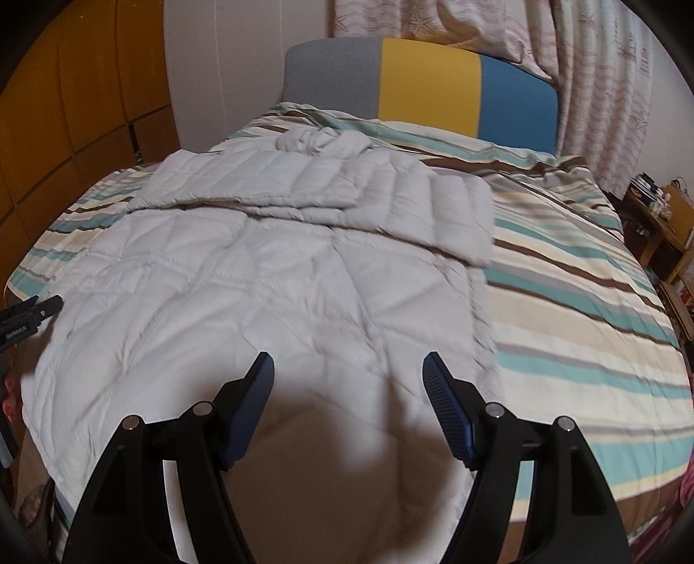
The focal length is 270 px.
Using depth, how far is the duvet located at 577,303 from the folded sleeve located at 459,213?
About 7.0 inches
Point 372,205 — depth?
About 10.5 inches
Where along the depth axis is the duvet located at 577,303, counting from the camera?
About 8.8 inches
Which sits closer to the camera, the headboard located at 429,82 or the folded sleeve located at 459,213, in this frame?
The folded sleeve
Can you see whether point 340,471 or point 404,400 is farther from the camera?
Point 404,400
